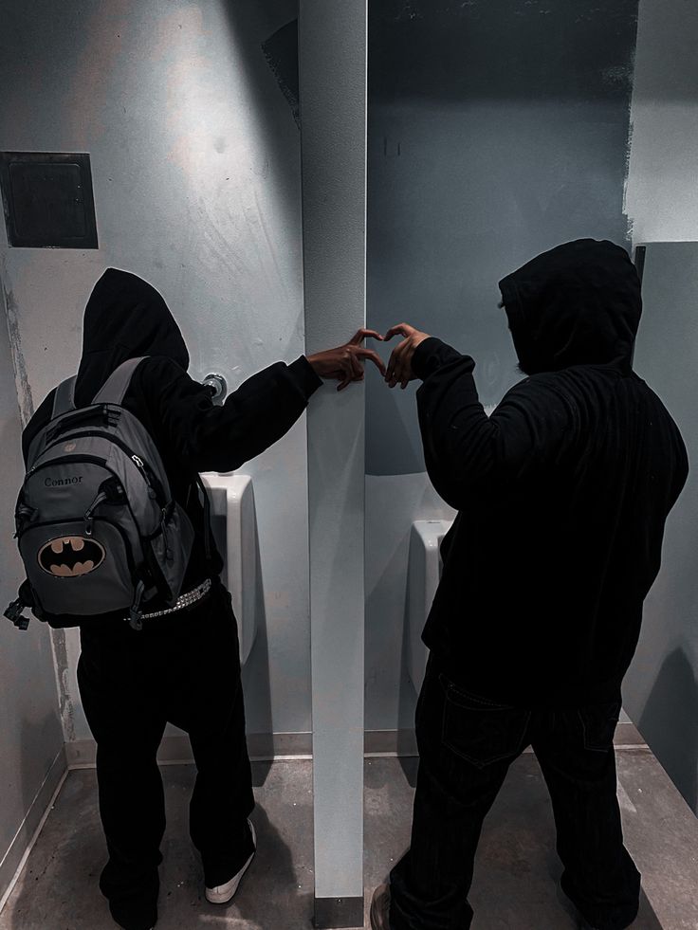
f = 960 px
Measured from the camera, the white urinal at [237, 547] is 2.5 meters away.
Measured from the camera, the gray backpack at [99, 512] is 1.8 meters away.
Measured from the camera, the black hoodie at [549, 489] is 1.7 meters away.
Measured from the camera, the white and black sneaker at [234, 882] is 2.3 meters away.
